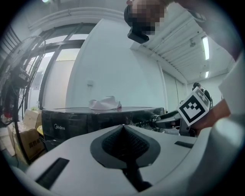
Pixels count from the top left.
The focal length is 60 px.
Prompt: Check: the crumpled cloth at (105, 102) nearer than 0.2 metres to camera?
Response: no

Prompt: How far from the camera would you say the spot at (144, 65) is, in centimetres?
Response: about 149.8 centimetres

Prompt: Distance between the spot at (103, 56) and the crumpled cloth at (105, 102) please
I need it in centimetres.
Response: about 122.4 centimetres

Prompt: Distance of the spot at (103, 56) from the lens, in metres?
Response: about 1.061 metres

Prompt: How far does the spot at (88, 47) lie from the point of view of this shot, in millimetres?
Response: about 957 millimetres

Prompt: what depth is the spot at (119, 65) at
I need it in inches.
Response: about 46.0 inches

